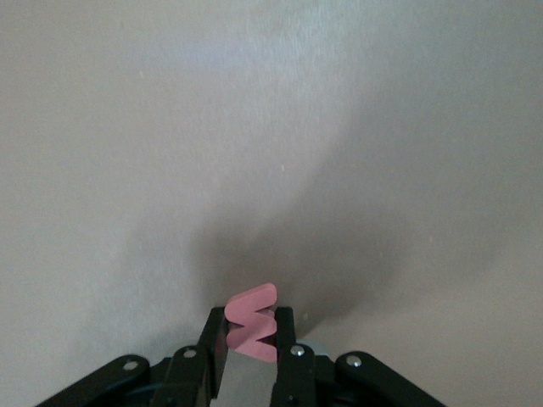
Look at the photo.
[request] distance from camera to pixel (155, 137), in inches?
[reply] 5.9 in
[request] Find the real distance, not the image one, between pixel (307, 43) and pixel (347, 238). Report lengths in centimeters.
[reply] 8.9 cm
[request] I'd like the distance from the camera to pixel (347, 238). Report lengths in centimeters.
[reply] 15.2 cm
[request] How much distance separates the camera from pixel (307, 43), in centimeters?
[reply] 14.3 cm
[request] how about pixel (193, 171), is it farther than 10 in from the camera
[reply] nope
